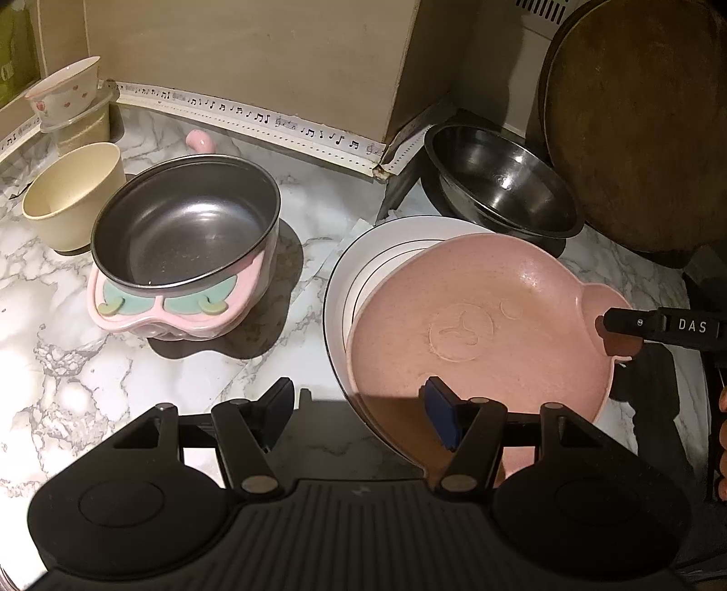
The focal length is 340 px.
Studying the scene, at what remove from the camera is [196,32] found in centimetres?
22.6

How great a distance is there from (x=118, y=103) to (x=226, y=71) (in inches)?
8.36

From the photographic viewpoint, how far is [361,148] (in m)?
0.265

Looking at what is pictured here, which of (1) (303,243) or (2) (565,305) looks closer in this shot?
(2) (565,305)

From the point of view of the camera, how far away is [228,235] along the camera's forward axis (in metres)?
0.230

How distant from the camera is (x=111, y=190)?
0.230 meters

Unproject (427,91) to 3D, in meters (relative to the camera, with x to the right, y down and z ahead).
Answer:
(0.068, -0.212, 0.291)

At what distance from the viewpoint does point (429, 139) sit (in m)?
0.315

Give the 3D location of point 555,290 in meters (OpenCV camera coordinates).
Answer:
(0.156, -0.009, 0.242)

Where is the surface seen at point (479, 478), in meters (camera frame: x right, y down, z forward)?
(0.024, 0.036, 0.060)

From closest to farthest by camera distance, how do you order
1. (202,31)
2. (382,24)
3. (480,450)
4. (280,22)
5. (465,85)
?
1. (480,450)
2. (382,24)
3. (280,22)
4. (202,31)
5. (465,85)

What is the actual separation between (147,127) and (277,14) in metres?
0.249

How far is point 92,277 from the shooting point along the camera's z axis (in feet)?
0.500

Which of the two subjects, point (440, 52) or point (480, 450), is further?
point (440, 52)

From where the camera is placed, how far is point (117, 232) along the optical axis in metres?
0.187

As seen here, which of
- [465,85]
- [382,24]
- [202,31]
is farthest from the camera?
[465,85]

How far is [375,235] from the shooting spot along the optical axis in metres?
0.248

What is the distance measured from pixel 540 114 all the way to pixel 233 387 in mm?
436

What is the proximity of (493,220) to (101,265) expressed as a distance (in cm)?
29.6

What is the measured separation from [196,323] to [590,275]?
1.321 feet

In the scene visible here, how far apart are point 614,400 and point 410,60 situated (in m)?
0.339

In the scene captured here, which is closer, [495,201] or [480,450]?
[480,450]

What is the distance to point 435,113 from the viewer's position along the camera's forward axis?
13.77 inches
